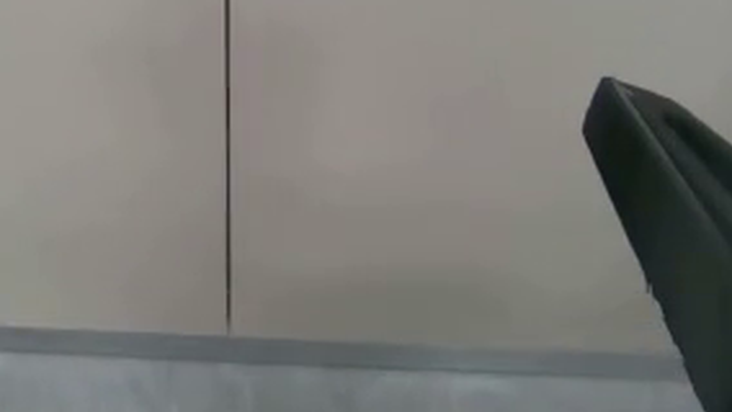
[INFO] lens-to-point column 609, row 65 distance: 610 millimeters
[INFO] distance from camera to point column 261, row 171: 649 millimeters
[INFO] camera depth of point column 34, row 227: 668 millimeters
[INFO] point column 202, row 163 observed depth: 636 millimeters
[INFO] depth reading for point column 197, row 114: 601 millimeters
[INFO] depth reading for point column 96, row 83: 574 millimeters
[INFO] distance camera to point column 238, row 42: 563 millimeters
